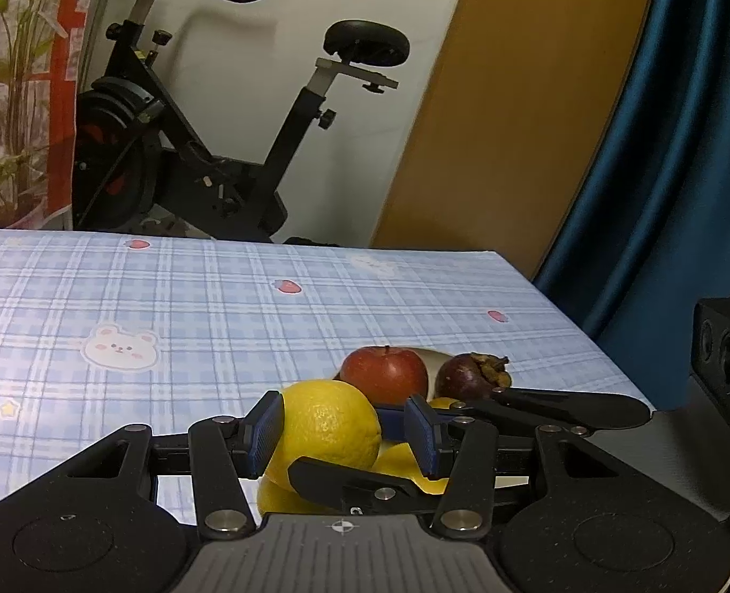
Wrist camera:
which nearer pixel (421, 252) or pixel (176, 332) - pixel (176, 332)
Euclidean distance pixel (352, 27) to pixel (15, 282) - 0.747 meters
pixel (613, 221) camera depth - 0.606 meters
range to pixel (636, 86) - 0.497 meters
